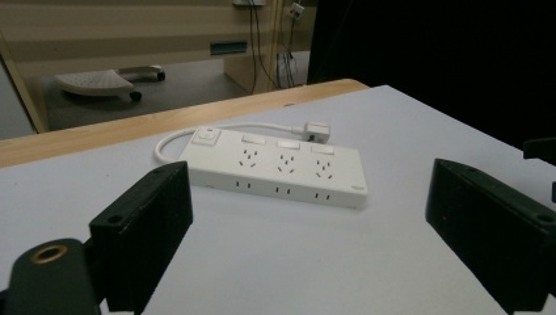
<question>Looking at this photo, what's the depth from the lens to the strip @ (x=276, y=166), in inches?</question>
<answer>12.8 in</answer>
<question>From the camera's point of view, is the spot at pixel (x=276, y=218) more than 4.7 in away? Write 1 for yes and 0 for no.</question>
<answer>1</answer>
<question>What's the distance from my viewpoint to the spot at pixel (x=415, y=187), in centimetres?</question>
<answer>36.6 cm</answer>
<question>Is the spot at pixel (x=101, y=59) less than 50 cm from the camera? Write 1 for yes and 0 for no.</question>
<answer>0</answer>
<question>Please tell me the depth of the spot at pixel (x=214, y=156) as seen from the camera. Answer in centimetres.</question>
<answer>32.6 cm</answer>
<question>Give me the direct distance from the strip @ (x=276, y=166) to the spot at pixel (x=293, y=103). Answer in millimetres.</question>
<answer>269 mm</answer>
